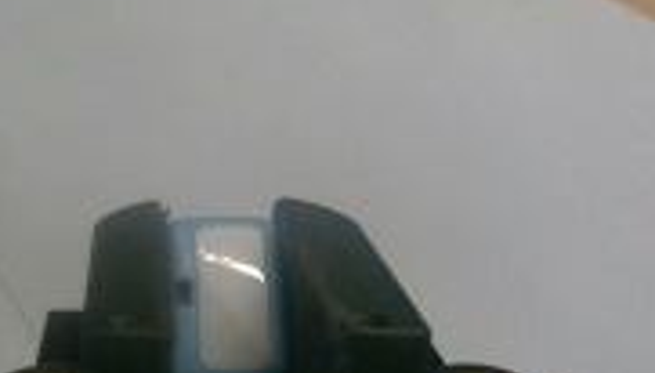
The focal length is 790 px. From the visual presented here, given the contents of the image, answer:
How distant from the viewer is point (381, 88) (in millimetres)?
328

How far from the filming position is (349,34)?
35.3 cm

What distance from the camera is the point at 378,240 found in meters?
0.271

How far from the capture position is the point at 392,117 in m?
0.317

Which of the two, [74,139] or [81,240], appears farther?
[74,139]

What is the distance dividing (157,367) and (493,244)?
0.725 feet

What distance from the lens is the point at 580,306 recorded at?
26.2cm

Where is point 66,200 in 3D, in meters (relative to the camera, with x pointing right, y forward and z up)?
(-0.091, 0.267, -0.005)

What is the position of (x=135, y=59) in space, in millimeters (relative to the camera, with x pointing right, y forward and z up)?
(-81, 326, 54)

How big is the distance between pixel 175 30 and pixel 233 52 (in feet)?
0.097

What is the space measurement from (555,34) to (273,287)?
1.015 feet

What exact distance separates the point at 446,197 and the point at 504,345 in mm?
61

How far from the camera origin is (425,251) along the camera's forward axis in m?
0.270

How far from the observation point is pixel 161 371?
0.066 metres

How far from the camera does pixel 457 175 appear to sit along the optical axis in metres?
0.298

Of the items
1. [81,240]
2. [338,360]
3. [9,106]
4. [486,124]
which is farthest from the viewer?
[486,124]

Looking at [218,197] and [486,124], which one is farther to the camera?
[486,124]

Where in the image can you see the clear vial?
(226, 316)
